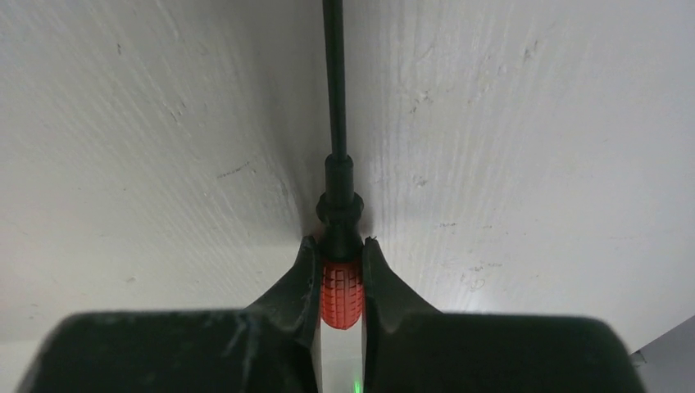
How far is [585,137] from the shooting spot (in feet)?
0.395

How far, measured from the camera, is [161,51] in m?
0.086

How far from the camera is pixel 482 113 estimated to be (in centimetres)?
10.9

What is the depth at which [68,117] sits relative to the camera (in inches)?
3.82

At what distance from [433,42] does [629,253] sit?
173mm

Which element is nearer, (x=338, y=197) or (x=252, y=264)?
(x=338, y=197)

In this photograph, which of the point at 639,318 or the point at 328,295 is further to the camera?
the point at 639,318

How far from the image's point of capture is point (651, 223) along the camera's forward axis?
16.5 centimetres

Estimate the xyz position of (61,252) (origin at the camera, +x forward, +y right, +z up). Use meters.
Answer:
(0.143, -0.117, -0.022)

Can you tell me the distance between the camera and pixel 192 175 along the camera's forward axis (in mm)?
117

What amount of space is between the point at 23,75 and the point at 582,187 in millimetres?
185

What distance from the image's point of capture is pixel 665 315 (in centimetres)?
26.5

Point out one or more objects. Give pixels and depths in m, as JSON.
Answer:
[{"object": "screwdriver", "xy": [338, 168], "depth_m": 0.109}]

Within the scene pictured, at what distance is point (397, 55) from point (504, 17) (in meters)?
0.027

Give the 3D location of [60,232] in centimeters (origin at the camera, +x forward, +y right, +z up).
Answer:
(13.3, -11.0, -1.3)

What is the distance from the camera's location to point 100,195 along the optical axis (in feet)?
0.395

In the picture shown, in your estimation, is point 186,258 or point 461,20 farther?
point 186,258

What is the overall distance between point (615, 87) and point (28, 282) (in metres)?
0.241
